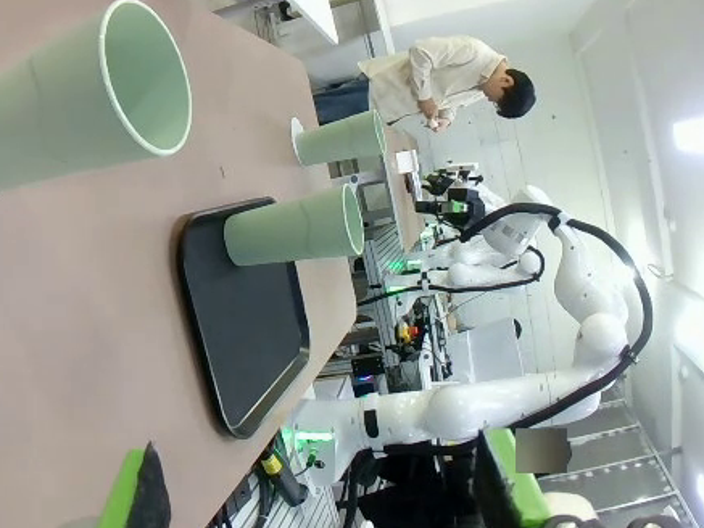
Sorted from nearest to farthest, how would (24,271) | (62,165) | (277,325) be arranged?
(62,165), (24,271), (277,325)

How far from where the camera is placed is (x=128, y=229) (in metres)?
0.513

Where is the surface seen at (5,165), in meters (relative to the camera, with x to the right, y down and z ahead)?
(-0.195, -0.055, 0.288)

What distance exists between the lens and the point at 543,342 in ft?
16.529

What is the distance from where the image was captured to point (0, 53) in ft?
1.202

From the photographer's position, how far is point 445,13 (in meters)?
3.937

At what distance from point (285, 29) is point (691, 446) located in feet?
14.117

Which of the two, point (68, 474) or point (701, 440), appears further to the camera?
point (701, 440)

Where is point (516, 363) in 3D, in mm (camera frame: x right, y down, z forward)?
(786, 474, 2699)

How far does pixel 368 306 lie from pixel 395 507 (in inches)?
42.83

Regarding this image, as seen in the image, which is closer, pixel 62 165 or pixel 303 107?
pixel 62 165

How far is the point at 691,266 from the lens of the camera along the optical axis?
3.485 meters

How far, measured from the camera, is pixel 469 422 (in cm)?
106.5

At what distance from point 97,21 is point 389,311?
2.385 m

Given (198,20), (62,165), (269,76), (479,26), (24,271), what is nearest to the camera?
(62,165)

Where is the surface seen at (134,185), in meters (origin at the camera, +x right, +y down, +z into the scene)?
(-0.208, -0.074, 0.531)

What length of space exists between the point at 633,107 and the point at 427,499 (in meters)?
3.188

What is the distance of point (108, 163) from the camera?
293 mm

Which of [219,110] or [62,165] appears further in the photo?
[219,110]

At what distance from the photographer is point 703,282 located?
10.992 ft

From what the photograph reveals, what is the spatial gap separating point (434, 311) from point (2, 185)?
3032mm

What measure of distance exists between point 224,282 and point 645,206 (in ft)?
14.020

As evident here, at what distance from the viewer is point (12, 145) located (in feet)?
0.901
